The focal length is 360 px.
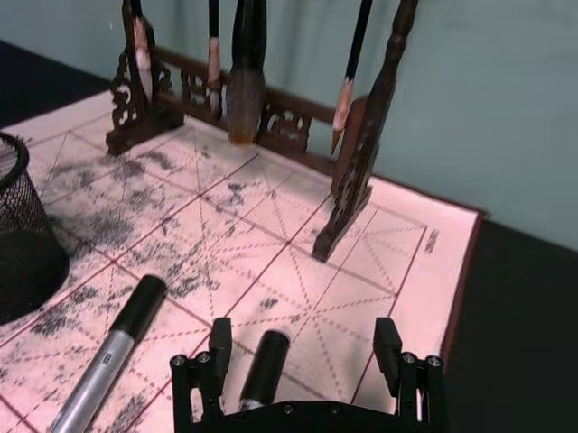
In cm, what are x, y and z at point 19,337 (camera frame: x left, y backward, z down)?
(16.8, -22.1, 7.6)

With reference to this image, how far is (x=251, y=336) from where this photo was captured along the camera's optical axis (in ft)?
0.79

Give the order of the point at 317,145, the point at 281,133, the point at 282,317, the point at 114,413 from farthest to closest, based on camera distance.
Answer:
the point at 317,145 → the point at 281,133 → the point at 282,317 → the point at 114,413

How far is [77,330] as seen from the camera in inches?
9.02

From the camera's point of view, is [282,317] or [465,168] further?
[465,168]

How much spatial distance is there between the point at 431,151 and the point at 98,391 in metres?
0.34

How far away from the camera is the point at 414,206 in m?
0.36

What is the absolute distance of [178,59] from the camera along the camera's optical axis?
12.86 inches

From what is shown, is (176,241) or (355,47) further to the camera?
(176,241)

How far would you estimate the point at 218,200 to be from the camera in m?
0.34

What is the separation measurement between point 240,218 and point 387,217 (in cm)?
14.2

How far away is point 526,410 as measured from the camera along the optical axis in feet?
0.72

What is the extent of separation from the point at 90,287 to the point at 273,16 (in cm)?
31.2

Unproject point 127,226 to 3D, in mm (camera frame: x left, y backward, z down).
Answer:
(136, -302, 9)

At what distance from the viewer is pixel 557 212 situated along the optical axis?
336 mm

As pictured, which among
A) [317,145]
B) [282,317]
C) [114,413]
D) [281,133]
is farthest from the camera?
[317,145]

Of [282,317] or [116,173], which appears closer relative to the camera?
[282,317]

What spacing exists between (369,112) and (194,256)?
0.17m

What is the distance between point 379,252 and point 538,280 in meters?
0.14

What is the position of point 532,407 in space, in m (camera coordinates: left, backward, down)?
(-0.153, -0.220, 0.119)

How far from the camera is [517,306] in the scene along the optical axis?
28.1 centimetres

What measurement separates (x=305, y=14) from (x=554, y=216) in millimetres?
313

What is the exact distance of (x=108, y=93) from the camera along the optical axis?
47.8 cm
